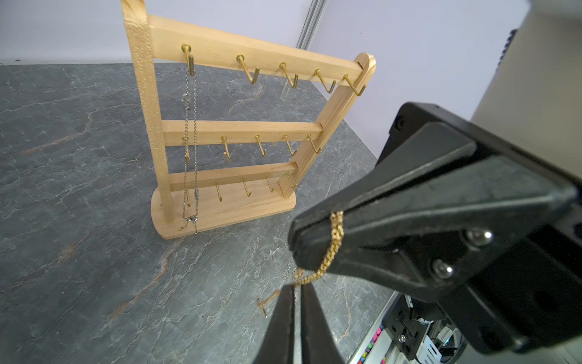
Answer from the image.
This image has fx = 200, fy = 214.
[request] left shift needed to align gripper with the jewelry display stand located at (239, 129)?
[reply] Yes
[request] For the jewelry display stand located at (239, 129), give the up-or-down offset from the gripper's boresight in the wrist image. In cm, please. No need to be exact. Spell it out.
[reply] Three centimetres up
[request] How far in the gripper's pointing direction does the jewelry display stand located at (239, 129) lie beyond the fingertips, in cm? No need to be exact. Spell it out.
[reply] Eighteen centimetres
